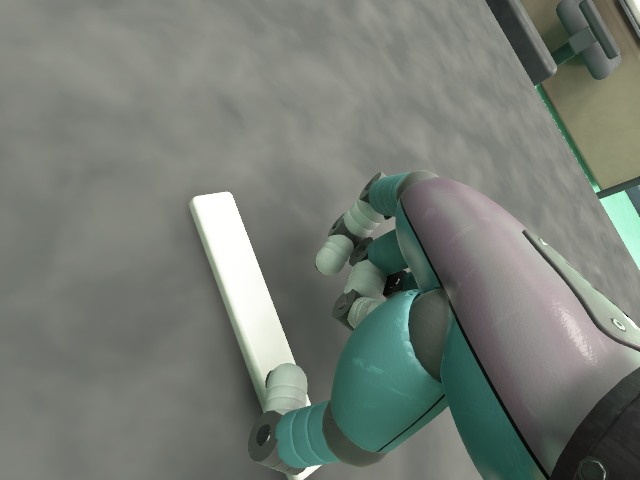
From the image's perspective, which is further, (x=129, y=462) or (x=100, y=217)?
(x=100, y=217)

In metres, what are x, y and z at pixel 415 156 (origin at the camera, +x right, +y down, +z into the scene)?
(0.079, -0.069, 0.343)

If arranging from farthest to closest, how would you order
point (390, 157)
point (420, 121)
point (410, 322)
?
point (420, 121) → point (390, 157) → point (410, 322)

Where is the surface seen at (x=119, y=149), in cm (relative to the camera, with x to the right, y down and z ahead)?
(-9.3, -4.2, 19.4)

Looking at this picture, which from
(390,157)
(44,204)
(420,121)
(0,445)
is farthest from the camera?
(420,121)

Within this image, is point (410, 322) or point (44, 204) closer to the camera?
point (410, 322)

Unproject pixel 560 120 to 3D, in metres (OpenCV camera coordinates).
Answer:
(1.811, -0.900, 3.132)

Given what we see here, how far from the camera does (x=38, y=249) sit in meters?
0.16

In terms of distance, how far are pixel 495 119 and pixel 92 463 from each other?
1.549ft

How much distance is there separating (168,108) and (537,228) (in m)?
0.38

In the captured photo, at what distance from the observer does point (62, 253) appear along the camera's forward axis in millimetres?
166

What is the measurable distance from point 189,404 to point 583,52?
2.98 meters

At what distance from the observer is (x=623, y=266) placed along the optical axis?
561mm

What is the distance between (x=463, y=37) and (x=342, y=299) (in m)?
0.44

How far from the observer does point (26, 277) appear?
15.6 cm

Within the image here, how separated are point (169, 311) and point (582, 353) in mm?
158

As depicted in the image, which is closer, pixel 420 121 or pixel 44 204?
pixel 44 204

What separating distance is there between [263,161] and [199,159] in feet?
0.13

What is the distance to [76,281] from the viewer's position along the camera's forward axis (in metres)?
0.17

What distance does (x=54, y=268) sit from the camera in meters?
0.16

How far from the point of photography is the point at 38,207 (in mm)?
166

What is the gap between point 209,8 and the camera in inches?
10.14

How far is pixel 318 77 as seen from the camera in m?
0.30
